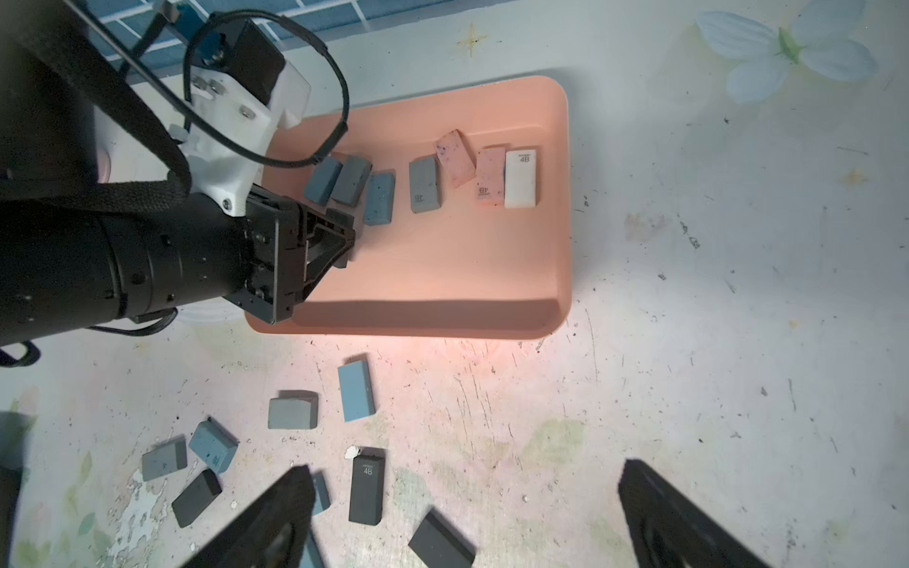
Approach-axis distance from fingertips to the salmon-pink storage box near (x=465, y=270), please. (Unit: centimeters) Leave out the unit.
19.2

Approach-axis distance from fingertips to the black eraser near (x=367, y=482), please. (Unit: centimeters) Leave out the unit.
10.4

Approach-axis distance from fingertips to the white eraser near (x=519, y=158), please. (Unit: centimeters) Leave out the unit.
22.8

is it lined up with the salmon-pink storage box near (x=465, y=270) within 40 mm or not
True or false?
true

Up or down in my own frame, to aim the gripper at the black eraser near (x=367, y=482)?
down

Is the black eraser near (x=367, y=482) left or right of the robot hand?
left

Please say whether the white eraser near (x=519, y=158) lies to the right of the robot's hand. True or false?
true

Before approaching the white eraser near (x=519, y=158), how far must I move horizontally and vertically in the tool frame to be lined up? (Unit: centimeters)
5.0 to the right, then 6.2 up

